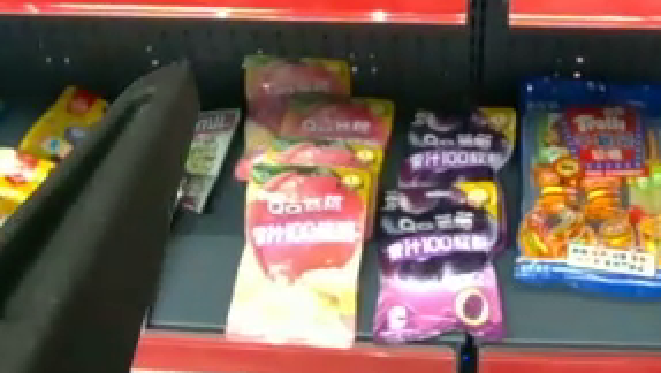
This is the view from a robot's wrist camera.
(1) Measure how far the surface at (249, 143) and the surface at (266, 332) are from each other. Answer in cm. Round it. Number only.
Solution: 20
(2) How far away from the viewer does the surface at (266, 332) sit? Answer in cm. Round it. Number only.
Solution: 66
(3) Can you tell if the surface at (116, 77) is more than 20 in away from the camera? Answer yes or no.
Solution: yes
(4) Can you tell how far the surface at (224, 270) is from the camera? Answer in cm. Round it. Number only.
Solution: 72
